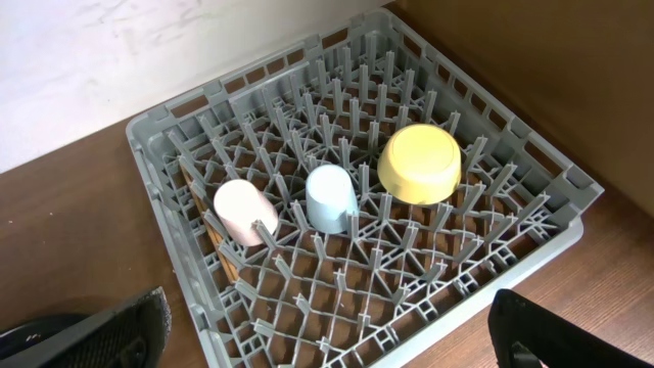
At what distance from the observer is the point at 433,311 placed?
424 mm

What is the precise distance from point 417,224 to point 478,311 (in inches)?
5.35

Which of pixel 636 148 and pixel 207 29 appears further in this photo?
pixel 207 29

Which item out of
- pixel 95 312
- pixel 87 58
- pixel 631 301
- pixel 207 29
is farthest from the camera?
pixel 207 29

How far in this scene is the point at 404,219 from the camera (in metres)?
0.476

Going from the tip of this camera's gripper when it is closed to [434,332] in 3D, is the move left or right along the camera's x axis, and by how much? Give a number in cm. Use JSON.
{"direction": "right", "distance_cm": 13.3}

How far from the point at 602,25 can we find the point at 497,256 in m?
0.321

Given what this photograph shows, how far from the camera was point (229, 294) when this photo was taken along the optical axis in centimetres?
45.2

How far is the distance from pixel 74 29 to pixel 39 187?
29.4 cm

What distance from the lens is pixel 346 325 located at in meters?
0.428

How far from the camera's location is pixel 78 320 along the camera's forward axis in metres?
0.466

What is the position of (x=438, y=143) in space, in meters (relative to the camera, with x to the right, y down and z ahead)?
(0.155, -0.054, 0.447)

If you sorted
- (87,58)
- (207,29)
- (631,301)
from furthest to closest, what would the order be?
(207,29), (87,58), (631,301)

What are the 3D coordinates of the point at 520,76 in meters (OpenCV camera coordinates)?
(0.330, -0.180, 0.552)

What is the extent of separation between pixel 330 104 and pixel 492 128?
0.902 ft

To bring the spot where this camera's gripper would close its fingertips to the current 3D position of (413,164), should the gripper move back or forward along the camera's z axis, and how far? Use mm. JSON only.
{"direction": "forward", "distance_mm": 342}

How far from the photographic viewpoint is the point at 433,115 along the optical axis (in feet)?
1.890

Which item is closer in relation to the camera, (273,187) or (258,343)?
(258,343)

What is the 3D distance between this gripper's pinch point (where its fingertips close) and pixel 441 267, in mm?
362

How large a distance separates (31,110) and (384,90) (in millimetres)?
604

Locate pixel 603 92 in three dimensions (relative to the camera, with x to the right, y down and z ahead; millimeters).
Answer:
(383, -125, 450)

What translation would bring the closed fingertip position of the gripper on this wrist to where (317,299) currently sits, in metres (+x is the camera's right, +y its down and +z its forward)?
(-0.009, 0.121, 0.353)

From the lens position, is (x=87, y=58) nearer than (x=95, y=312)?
No

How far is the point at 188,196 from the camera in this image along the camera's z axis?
1.762ft

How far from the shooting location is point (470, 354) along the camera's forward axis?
1.347 feet

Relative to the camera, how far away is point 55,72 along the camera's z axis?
541mm

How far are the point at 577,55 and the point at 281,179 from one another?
44.7 cm
